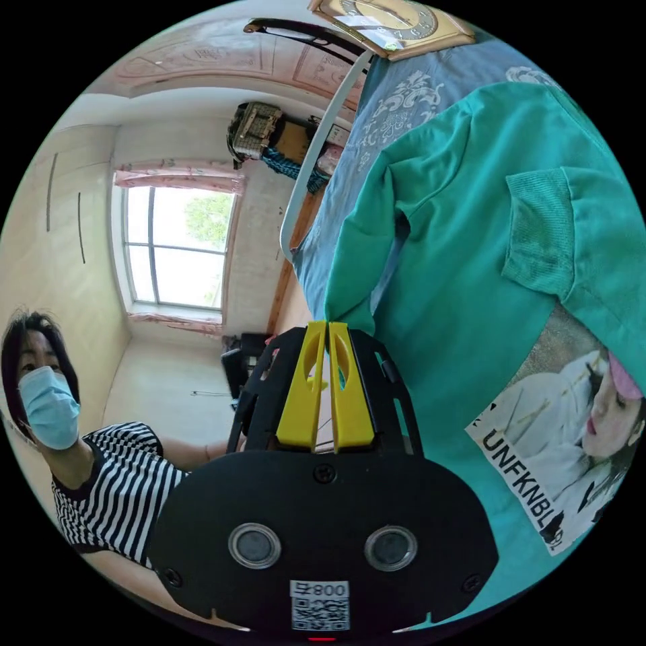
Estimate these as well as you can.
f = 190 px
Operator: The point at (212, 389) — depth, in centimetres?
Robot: 334.3 centimetres
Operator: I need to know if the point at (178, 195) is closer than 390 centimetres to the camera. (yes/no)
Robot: Yes
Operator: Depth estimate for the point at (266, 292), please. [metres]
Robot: 3.454 metres
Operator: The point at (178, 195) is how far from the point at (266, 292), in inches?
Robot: 90.5 inches
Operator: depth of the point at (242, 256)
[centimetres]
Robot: 287.4 centimetres
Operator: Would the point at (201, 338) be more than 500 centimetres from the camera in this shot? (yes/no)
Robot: No
